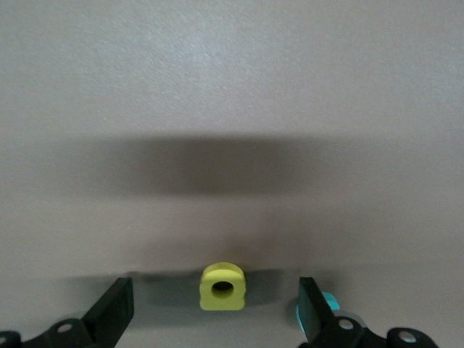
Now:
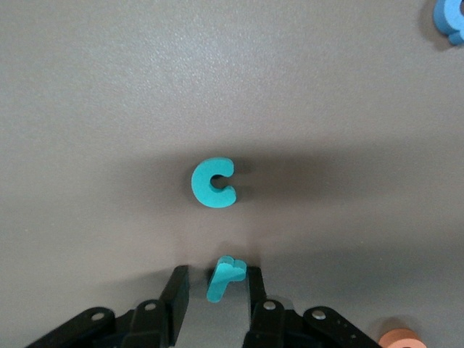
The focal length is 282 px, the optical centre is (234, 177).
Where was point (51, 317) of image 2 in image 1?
out of view
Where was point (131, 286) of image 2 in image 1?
out of view
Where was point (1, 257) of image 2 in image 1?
out of view
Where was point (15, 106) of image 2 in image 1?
[147, 227]
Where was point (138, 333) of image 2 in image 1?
on the gripper
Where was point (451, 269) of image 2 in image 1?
out of view
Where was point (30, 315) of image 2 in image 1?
out of view
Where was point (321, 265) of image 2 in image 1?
out of view
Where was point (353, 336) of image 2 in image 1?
on the gripper
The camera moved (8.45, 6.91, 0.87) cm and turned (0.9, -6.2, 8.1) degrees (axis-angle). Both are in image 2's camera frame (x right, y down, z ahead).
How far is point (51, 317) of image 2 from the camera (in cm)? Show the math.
Same point in image 1: out of view, so can't triangulate
Estimated depth: about 16.4 cm
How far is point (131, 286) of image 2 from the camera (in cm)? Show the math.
Same point in image 1: out of view, so can't triangulate
Estimated depth: about 16.0 cm
